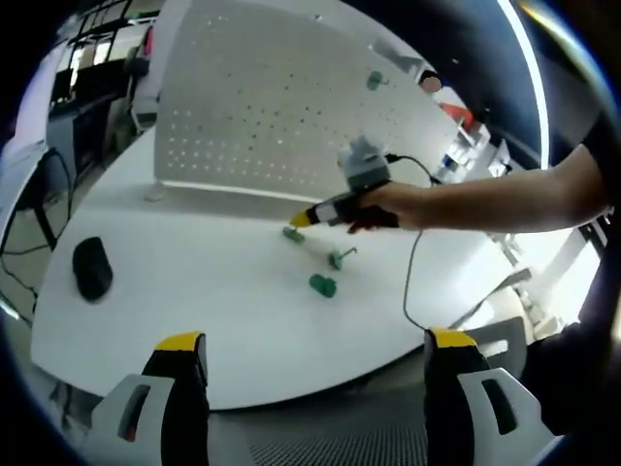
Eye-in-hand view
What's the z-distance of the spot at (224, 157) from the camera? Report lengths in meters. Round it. Roughly 0.34 meters.
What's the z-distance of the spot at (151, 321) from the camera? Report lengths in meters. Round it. Roughly 0.17 meters.
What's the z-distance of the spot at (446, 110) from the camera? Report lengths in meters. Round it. Roughly 2.81 meters.
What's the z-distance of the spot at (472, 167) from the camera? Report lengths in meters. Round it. Roughly 3.66 meters.
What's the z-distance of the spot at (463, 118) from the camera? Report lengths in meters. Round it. Roughly 2.93 meters.
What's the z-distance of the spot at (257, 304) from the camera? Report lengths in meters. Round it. Roughly 0.25 meters.
